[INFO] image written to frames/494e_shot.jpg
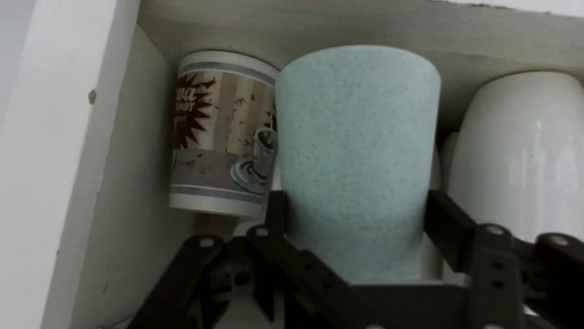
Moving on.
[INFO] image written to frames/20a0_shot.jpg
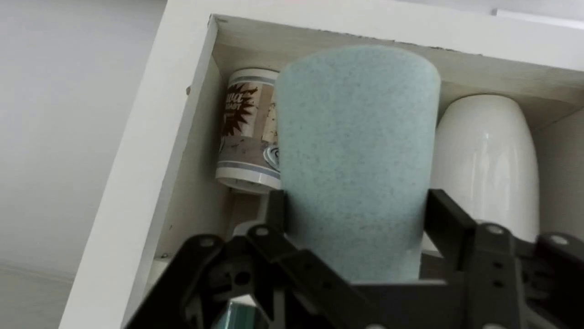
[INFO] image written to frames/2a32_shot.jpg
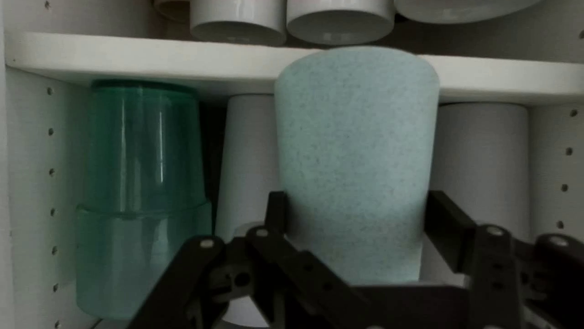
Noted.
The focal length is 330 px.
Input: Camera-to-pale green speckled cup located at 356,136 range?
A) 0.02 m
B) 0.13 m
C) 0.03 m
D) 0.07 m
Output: B
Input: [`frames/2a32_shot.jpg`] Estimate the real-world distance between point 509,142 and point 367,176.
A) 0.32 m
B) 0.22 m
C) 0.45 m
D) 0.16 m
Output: D
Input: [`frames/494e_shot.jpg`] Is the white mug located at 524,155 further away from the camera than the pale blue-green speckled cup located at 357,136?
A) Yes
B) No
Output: A
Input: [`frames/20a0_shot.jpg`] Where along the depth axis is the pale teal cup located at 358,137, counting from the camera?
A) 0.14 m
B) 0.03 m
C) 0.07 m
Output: A
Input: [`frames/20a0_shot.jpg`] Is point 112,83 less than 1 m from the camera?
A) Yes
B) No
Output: A
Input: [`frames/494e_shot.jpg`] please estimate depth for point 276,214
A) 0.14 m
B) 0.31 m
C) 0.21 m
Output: A
